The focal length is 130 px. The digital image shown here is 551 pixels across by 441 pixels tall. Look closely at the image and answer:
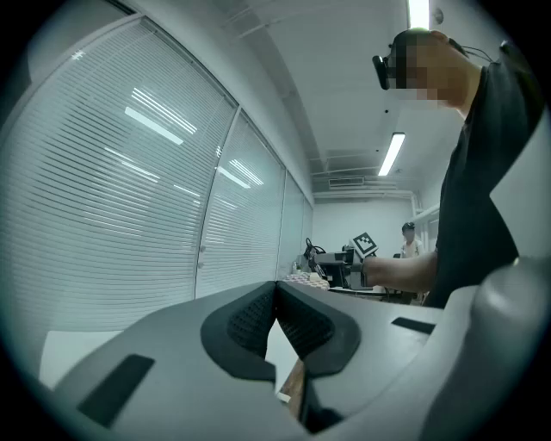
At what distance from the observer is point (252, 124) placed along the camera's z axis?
127.7cm

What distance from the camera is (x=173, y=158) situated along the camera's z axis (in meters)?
0.605

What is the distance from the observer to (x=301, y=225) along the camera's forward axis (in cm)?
298.8

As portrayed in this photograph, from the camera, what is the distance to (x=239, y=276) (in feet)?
3.741

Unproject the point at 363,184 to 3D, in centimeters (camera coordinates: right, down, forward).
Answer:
(265.9, -105.9, 347.7)

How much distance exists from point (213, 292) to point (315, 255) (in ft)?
2.999

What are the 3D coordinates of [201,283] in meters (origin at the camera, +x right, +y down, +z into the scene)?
(-0.524, 0.453, 0.780)

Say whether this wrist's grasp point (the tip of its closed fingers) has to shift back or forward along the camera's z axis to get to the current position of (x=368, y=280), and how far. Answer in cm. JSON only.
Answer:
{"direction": "forward", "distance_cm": 16.7}

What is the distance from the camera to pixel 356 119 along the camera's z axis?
6.748ft

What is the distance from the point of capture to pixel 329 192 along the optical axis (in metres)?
3.829

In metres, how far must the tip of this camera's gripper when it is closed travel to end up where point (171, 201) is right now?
0.813

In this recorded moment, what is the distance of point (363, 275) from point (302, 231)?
2.818 metres

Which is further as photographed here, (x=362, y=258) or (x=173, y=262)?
(x=173, y=262)

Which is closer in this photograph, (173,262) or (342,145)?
(173,262)

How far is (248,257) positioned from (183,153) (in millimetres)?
1045

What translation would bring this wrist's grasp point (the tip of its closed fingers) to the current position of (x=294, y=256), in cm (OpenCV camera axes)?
(33.4, 68.7, 241.3)

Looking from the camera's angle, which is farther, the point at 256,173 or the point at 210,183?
the point at 256,173

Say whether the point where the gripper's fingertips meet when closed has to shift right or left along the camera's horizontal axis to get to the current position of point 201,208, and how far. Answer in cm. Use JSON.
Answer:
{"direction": "left", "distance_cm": 52.2}

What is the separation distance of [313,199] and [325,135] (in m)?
1.996

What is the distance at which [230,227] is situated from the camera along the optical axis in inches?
41.56

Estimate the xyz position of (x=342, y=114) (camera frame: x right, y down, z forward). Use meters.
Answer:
(1.328, -2.125, 2.051)

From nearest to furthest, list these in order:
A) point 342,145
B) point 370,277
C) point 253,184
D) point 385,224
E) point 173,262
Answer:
point 370,277 < point 173,262 < point 253,184 < point 342,145 < point 385,224

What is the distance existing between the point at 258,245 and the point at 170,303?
1.003 m

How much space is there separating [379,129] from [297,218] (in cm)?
280.6

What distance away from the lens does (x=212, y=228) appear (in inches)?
35.11

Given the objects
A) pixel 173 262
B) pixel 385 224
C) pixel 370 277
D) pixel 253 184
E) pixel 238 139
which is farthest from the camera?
pixel 385 224

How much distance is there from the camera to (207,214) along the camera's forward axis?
843mm
